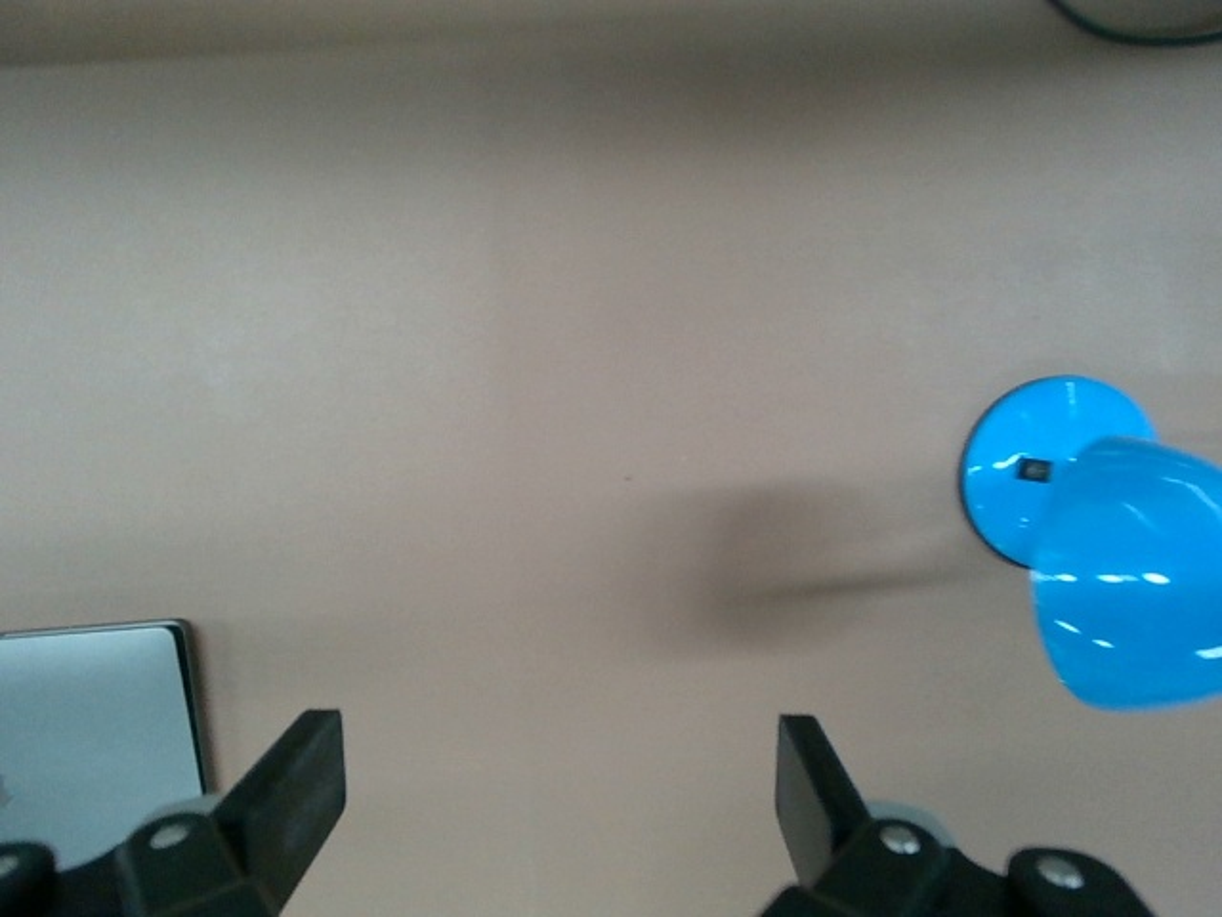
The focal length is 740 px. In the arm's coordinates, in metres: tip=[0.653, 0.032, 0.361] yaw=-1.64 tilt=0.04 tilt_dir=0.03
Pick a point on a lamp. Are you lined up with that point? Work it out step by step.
Lamp: pixel (1072, 488)
Spot straight below the gripper: (598, 505)
Error right in the image ≈ 0.202 m
Error up in the image ≈ 0.034 m
Image right, in the arm's axes = (cos(yaw), sin(yaw)) = (cos(-1.64), sin(-1.64)) = (-0.069, -0.998)
Image up, in the arm's axes = (-sin(yaw), cos(yaw)) = (0.998, -0.069)
Move = error right × image right + error up × image up = 0.202 × (-0.069, -0.998) + 0.034 × (0.998, -0.069) = (0.020, -0.204) m
Target = tip + move = (0.653, 0.032) + (0.020, -0.204) = (0.673, -0.172) m
Distance to move = √(0.020² + (-0.204)²) = 0.205 m
Lined up (within 0.02 m)? 0.205 ≥ 0.02, so no
